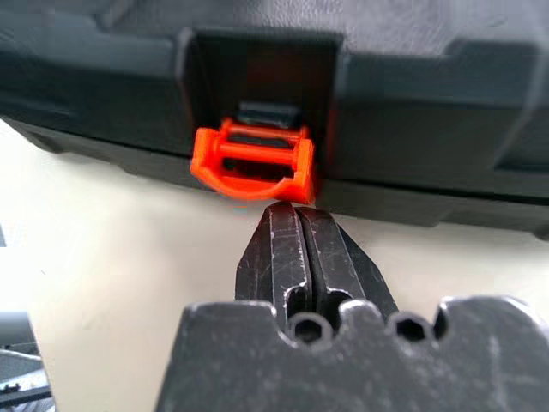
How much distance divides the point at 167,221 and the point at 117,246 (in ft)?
0.068

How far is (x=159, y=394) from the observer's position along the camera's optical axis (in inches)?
1.66

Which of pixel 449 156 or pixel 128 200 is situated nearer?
pixel 449 156

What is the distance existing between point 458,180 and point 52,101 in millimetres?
111

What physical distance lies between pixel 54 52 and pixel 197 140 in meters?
0.041

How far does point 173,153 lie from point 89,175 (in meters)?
0.066

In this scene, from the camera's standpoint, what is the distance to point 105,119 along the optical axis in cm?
9.5

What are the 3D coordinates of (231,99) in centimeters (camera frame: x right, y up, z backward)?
(-1.0, 2.6, -8.5)

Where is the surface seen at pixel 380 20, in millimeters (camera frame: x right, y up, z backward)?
(21, 36, -67)

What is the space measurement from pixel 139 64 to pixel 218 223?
0.208 ft

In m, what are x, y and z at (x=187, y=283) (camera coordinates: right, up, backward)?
(-0.029, -0.028, -0.116)

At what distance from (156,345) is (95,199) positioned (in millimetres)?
66

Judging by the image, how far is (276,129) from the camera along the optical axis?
0.080 metres

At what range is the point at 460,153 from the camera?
73 millimetres

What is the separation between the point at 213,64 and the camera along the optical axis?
0.257 feet

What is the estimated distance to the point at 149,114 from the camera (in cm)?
8.6

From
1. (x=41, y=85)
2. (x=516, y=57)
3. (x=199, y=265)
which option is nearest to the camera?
(x=516, y=57)

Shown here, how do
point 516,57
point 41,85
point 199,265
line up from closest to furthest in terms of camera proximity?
point 516,57
point 41,85
point 199,265

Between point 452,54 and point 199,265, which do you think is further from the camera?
point 199,265

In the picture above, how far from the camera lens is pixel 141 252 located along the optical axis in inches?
4.88

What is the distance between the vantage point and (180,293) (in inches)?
4.51

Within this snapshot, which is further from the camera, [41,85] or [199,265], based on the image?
[199,265]

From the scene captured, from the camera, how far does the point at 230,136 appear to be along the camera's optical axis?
8.3 cm
